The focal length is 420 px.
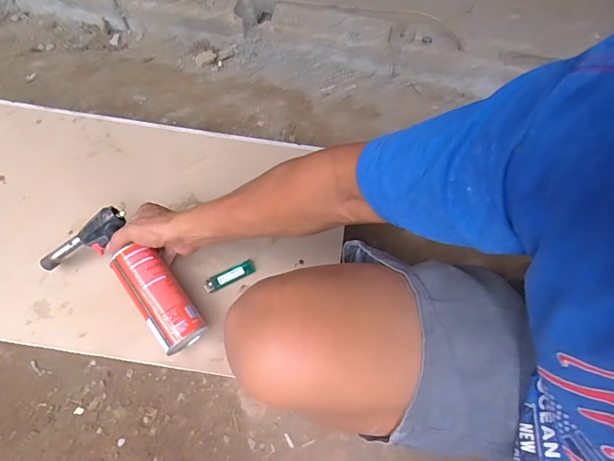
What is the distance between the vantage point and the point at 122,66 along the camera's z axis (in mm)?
1182

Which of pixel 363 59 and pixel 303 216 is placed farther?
pixel 363 59

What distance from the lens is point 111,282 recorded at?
2.147 ft

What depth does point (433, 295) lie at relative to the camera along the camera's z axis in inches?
14.96

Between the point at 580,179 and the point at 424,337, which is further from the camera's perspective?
the point at 424,337

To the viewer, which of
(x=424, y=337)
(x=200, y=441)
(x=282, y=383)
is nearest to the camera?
(x=282, y=383)

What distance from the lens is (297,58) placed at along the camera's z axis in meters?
1.214

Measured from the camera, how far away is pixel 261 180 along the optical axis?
0.462 m

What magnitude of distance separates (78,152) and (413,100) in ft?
2.761

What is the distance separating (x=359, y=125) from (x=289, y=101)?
20.3 cm

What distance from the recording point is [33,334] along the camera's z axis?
61.9 cm

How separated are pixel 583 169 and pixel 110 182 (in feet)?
2.416

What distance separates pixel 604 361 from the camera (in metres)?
0.280

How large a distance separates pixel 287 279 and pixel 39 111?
0.714 metres

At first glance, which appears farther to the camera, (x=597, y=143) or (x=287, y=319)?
(x=287, y=319)

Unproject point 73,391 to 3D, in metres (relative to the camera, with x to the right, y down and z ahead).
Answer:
(-0.445, 0.307, 0.801)

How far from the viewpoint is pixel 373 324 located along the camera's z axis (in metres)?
0.338

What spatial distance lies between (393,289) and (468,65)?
0.959m

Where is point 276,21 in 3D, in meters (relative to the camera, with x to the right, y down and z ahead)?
(-0.084, -0.584, 1.173)

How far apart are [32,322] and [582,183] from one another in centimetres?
70.6

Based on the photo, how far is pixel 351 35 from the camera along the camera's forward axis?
1164 millimetres

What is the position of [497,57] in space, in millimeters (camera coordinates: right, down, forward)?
(499, -453, 1102)

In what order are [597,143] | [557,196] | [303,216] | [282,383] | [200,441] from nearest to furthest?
[597,143]
[557,196]
[282,383]
[303,216]
[200,441]
